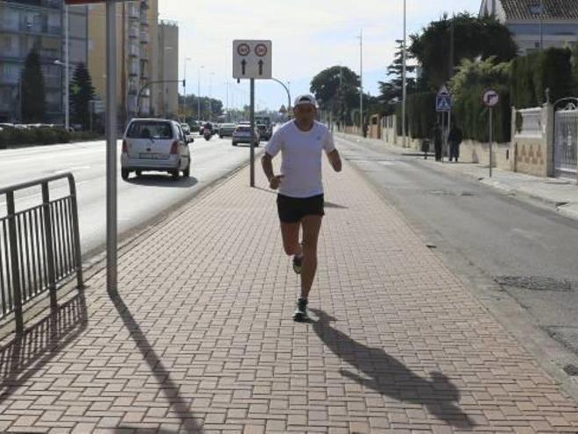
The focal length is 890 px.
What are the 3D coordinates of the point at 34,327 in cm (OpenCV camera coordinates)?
(-193, 84, 685)

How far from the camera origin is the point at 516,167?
32.0m

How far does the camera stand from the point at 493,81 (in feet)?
169

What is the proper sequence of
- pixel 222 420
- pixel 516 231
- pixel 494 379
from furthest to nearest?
pixel 516 231 → pixel 494 379 → pixel 222 420

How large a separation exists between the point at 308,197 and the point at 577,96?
70.4ft

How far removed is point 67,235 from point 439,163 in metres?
32.6

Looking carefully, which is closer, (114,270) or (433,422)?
(433,422)

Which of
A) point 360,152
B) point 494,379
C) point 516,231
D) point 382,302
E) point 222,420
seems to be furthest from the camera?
point 360,152

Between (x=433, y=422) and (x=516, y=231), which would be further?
(x=516, y=231)

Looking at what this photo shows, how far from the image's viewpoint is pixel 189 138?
1184 inches

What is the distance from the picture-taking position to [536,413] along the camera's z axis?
495 cm

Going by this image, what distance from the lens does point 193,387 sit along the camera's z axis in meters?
5.30

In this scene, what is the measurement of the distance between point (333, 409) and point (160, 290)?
3.74m

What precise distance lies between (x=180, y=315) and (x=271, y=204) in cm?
1036

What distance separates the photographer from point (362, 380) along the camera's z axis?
18.3 feet

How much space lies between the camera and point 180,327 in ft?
22.6

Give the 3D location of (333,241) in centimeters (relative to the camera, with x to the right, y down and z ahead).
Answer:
(61, 34, 1223)

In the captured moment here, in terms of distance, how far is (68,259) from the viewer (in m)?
8.25

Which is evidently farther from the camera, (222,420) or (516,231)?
(516,231)

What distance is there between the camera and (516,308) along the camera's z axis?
805 cm

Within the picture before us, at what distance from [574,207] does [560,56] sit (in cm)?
1057

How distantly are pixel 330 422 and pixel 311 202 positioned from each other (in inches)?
117

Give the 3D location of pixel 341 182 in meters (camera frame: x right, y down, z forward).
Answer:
(1.47, -0.96, 25.11)
